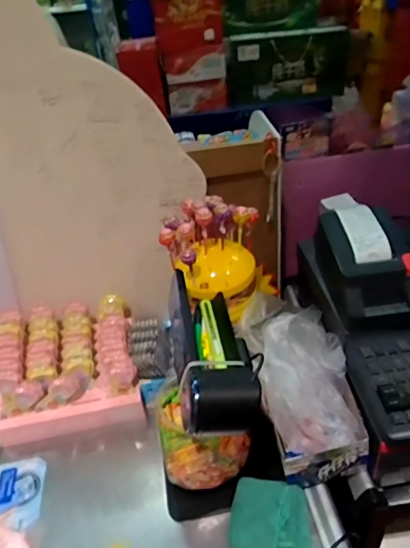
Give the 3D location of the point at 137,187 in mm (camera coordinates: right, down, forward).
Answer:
(-109, -140, 723)

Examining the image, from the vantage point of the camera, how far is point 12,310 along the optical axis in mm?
805

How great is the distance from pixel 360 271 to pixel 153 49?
1754 mm

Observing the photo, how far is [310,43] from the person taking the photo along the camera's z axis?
2160mm

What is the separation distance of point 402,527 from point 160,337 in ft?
1.736

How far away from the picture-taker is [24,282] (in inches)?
31.23

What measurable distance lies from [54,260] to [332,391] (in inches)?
20.03

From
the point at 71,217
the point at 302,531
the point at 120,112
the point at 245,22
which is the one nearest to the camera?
the point at 302,531

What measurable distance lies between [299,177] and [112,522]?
2.300 feet

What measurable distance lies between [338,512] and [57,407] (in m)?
0.457

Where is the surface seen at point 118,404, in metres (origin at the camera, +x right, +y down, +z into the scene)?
(-0.143, 0.217, 0.767)

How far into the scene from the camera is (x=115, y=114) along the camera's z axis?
670 millimetres

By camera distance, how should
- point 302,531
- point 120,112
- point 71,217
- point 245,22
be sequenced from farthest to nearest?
1. point 245,22
2. point 71,217
3. point 120,112
4. point 302,531

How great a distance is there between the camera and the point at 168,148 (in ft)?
2.311

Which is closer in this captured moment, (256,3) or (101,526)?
(101,526)

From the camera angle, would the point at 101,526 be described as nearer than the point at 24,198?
Yes

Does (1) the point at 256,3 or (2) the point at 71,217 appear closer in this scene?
(2) the point at 71,217

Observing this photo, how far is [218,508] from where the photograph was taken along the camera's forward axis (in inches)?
25.62

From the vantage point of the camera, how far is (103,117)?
67.0 centimetres

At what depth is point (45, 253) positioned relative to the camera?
2.555 ft

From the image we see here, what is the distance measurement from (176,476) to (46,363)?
283 mm

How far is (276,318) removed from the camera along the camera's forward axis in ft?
2.384

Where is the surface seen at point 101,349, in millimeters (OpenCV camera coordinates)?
(-172, 126, 765)
